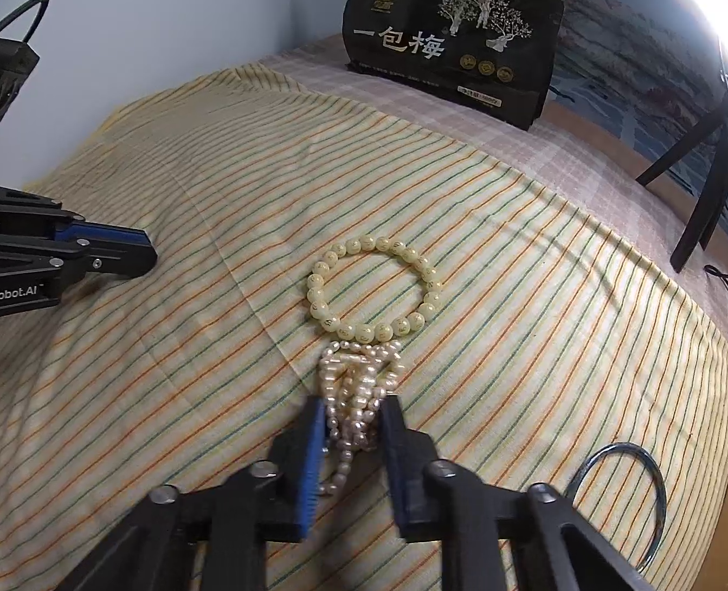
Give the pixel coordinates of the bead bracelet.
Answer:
(376, 288)

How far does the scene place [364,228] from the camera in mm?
172

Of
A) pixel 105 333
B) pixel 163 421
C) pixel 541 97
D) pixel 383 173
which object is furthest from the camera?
pixel 541 97

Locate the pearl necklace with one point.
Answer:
(353, 388)

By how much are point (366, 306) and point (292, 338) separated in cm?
3.5

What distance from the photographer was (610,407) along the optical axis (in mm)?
117

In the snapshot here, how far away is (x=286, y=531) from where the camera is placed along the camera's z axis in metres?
0.06

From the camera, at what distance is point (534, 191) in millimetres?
203

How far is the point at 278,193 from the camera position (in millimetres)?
187

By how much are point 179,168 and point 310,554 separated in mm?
248

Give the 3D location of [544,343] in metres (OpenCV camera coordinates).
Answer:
(0.083, 0.021, 0.136)

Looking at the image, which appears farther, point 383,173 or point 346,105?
point 346,105

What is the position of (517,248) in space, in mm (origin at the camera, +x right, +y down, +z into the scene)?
(84, -27, 169)

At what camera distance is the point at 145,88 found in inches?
11.09

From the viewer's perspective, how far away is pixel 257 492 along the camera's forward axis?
6.3cm

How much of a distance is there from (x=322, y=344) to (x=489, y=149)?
0.21 metres

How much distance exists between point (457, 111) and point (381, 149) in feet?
0.40

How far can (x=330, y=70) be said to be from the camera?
336 millimetres

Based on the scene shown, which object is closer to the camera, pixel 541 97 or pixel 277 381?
pixel 277 381
